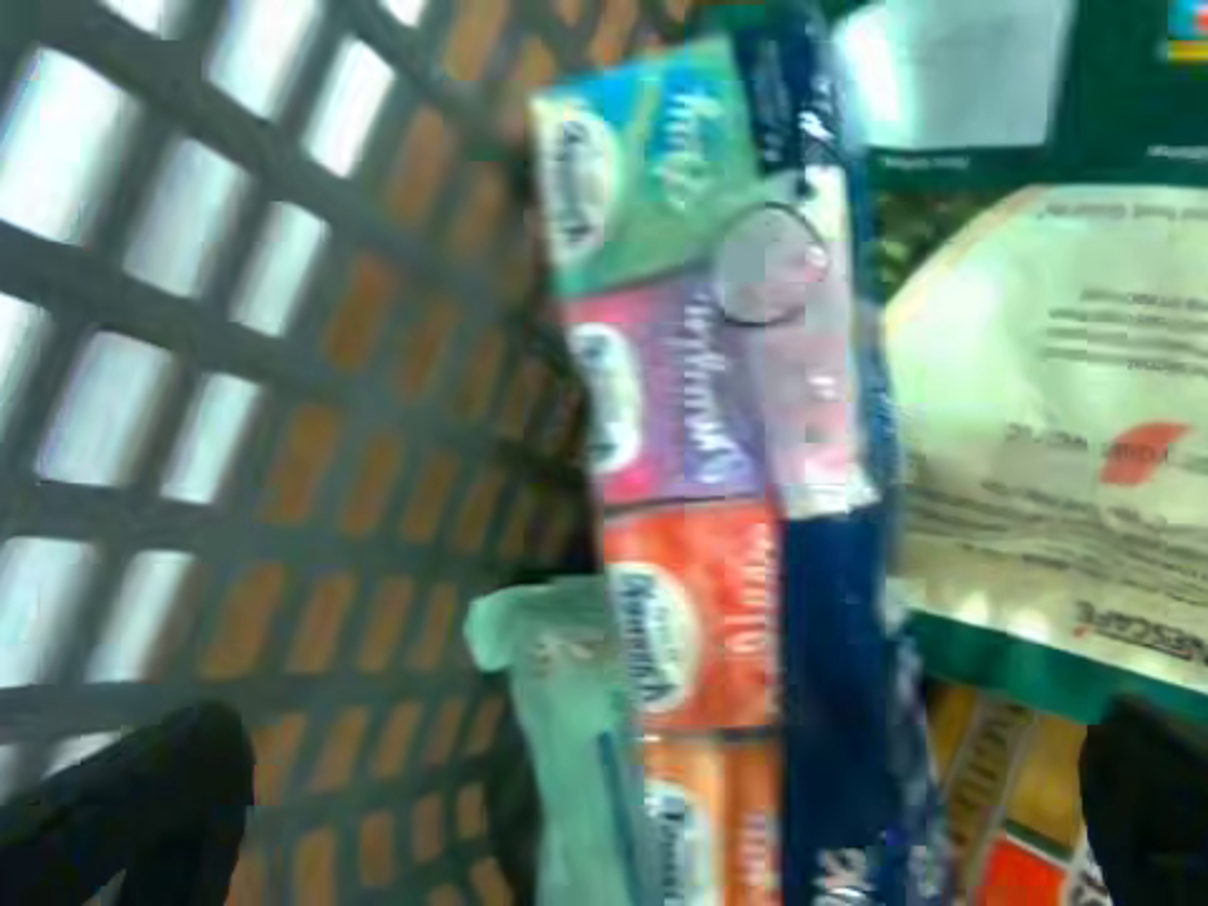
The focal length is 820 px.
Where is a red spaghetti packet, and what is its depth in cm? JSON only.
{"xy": [693, 557], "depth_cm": 18.7}
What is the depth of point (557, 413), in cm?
26.7
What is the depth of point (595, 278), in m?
0.196
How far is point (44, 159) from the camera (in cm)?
12.1
